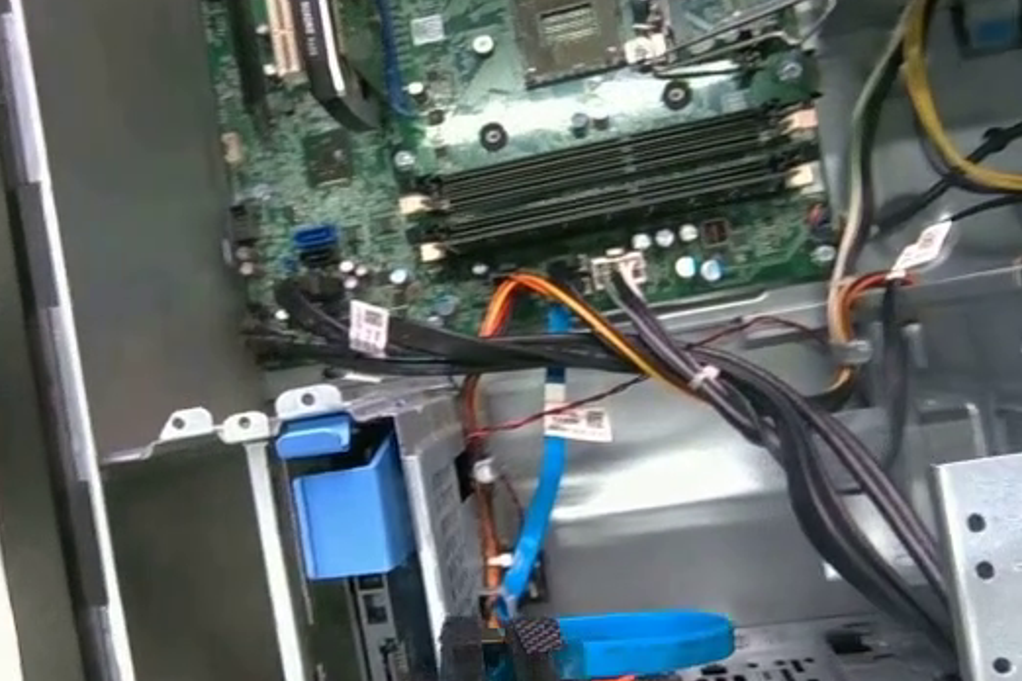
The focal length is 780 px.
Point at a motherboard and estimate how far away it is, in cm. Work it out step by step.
Location: (482, 77)
Endpoints: (218, 104), (811, 104)
Apparent size = 811 - 218 = 593 px
Physical size ≈ 24.9 cm
Depth = focal length × physical size / apparent size = 780 × 24.9 / 593 = 32.8 cm
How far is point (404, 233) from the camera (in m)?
0.315
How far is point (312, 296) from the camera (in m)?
0.317
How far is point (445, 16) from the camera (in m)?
0.330
